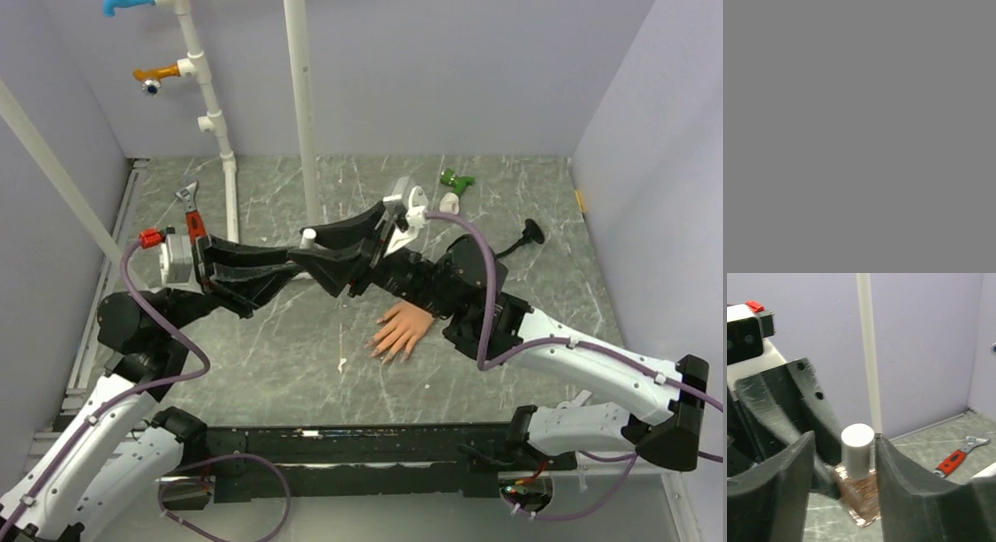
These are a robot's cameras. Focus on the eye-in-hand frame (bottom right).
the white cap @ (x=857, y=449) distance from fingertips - 2.8cm
